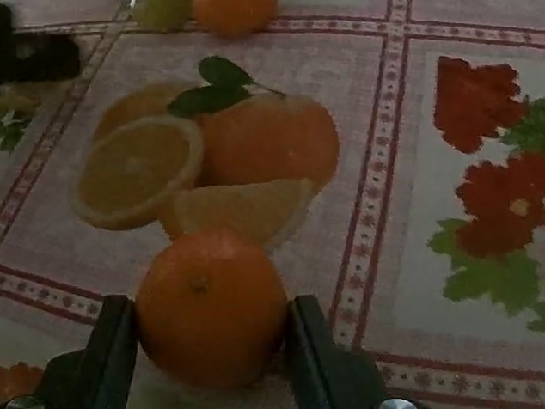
narrower than 1.9 inches, the orange at pixel (211,297)? Yes
